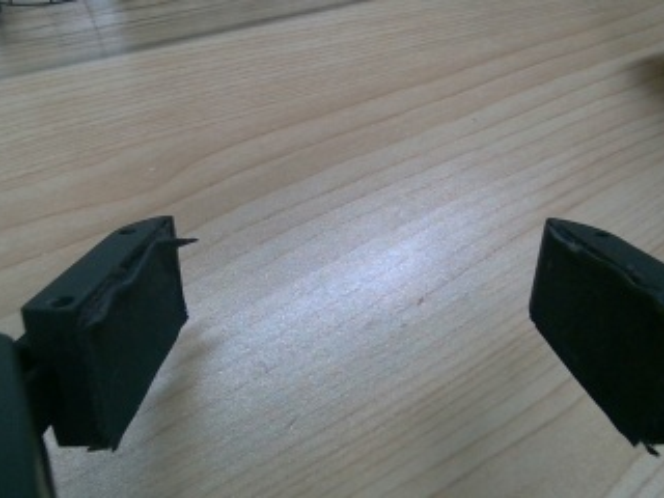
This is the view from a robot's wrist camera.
Question: Which one's further back, the point at 490,285 or the point at 123,420?
A. the point at 123,420
B. the point at 490,285
Answer: B

Question: camera distance: the point at 250,397 less than the point at 360,200?
A. No
B. Yes
Answer: B

Question: Seen from the camera, which is farther off, the point at 179,401 or the point at 613,77?
A. the point at 613,77
B. the point at 179,401
Answer: A

Question: Kindly provide the distance between the point at 104,61 and the point at 123,420.
A. 7.4 centimeters
B. 26.4 centimeters
C. 49.6 centimeters
D. 14.0 centimeters
Answer: D

Question: depth from camera for the point at 104,61
A. 7.6 centimeters
B. 35.0 centimeters
C. 16.4 centimeters
Answer: C

